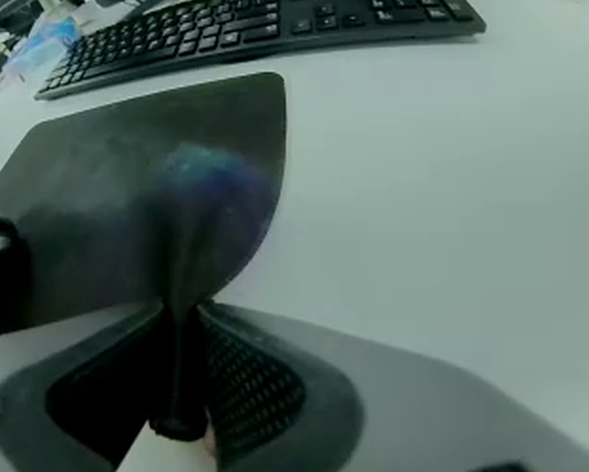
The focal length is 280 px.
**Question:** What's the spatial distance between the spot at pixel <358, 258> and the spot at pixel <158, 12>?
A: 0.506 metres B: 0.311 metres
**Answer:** B

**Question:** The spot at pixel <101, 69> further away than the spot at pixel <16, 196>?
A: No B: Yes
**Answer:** B

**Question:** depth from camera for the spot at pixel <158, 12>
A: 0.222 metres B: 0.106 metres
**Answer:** A

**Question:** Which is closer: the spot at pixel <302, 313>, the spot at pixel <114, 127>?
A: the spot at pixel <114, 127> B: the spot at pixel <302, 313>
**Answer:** B

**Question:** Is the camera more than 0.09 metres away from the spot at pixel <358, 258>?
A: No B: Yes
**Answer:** B

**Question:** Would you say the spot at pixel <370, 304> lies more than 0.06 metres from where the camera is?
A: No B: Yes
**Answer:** B

